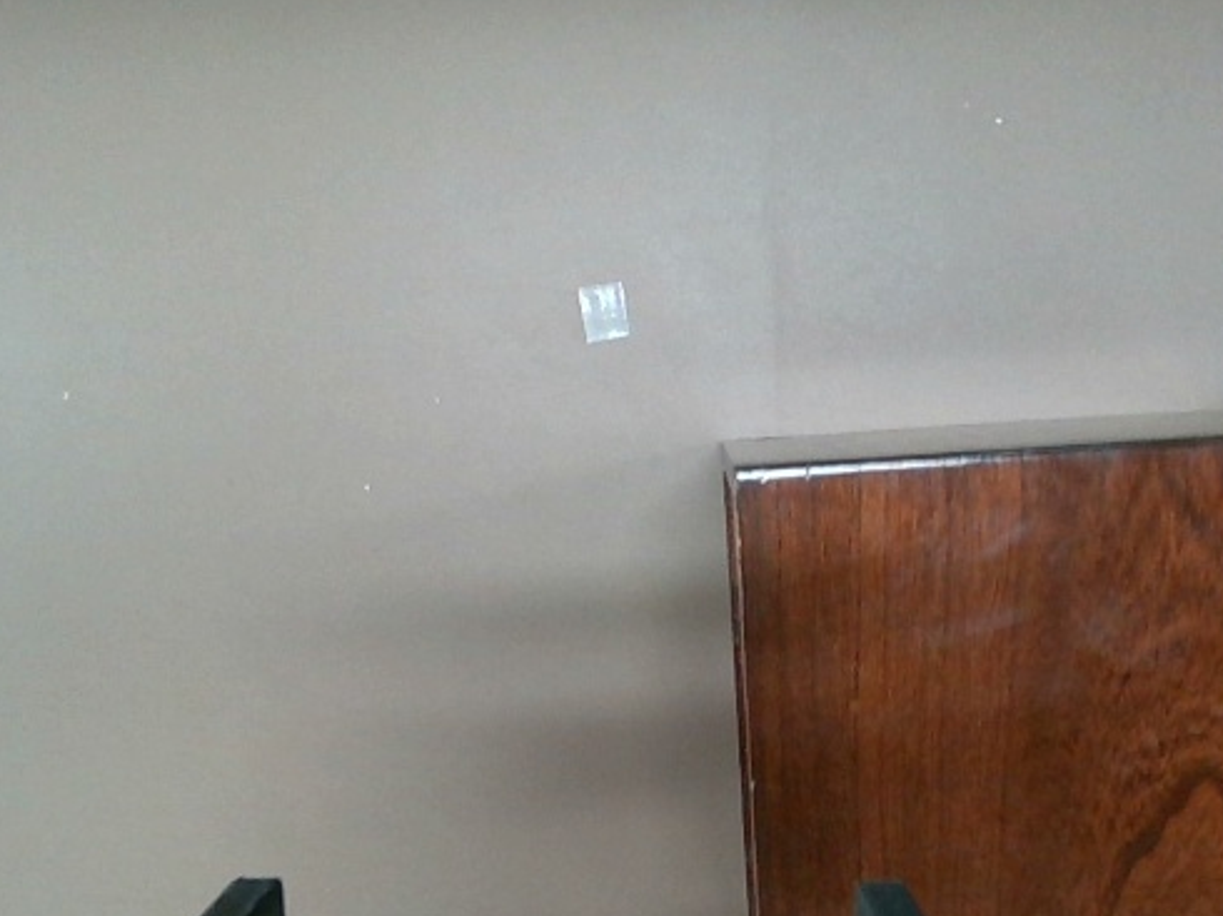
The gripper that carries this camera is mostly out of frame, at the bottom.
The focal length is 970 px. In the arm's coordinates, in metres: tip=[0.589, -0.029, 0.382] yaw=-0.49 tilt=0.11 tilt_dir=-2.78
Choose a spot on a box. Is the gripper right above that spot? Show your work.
Box: at (1071, 755)
Going straight down, the gripper lands at: (663, 531)
Error right in the image: about 0.151 m
Error up in the image: about -0.044 m
Image right, in the arm's axes = (cos(yaw), sin(yaw)) = (cos(-0.49), sin(-0.49)) = (0.882, -0.471)
Image up, in the arm's axes = (-sin(yaw), cos(yaw)) = (0.471, 0.882)
Move = error right * image right + error up * image up = 0.151 * (0.882, -0.471) + (-0.044) * (0.471, 0.882) = (0.112, -0.110) m
Goal = tip + move = (0.589, -0.029) + (0.112, -0.110) = (0.701, -0.139) m
Length of the move = sqrt(0.112^2 + (-0.110)^2) = 0.157 m
Lined up (within 0.02 m)? 0.157 >= 0.02, so no
